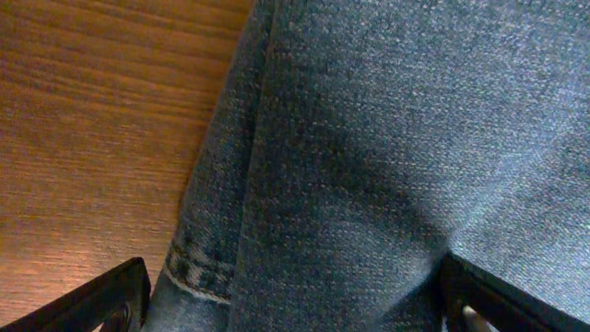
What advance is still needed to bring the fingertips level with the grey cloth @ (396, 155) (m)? 0.008
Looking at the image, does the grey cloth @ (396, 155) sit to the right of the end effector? yes
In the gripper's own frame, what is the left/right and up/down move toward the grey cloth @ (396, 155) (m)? right: 0.030, up: 0.037
